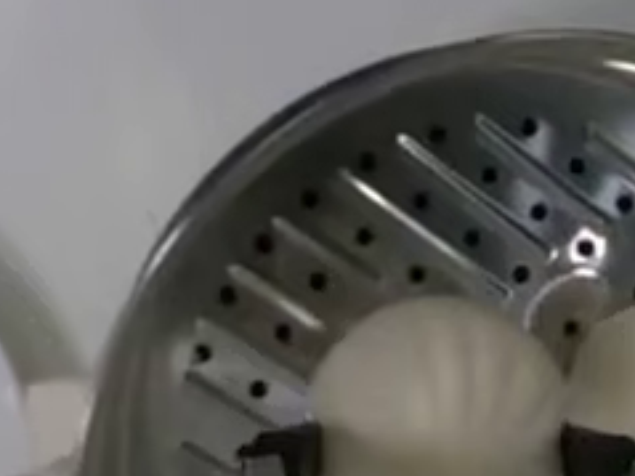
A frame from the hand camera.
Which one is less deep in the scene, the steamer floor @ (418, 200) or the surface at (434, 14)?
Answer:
The steamer floor @ (418, 200)
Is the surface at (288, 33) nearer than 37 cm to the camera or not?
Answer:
No
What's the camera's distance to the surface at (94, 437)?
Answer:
Around 25.7 cm
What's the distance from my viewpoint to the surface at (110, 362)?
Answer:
Around 25.4 cm
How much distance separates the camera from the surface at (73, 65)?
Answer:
Around 45.1 cm
